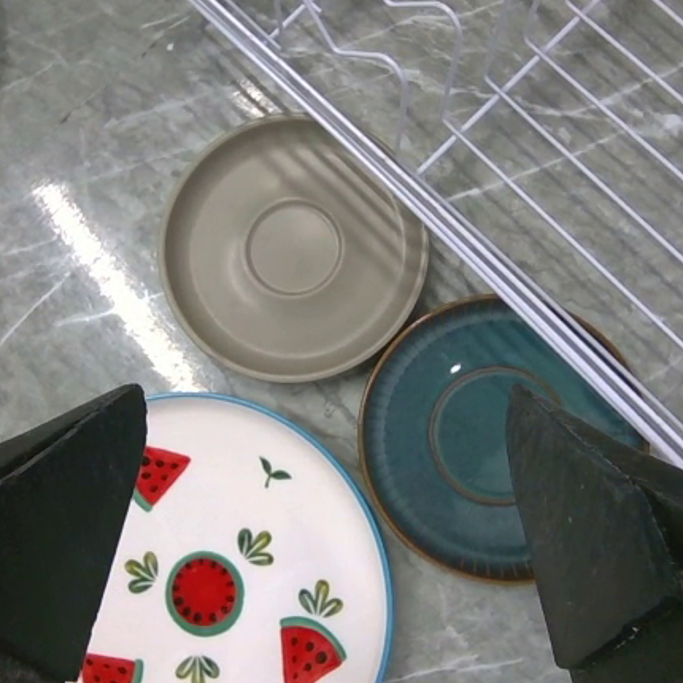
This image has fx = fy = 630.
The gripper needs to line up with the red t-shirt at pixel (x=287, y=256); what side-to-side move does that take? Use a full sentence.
No red t-shirt in view, so I can't say.
